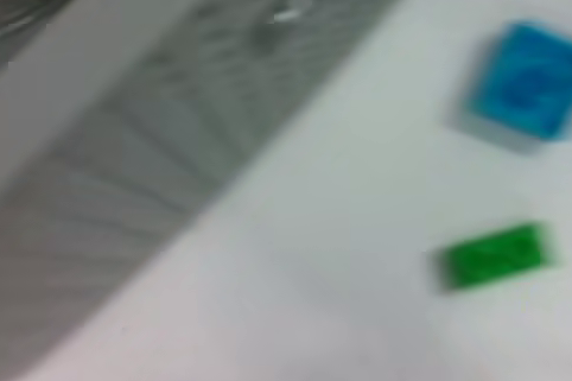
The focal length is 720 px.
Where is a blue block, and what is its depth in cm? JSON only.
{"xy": [541, 76], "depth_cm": 23.9}
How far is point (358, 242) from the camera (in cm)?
24.0
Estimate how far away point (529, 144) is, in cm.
24.5
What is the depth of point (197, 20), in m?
0.112
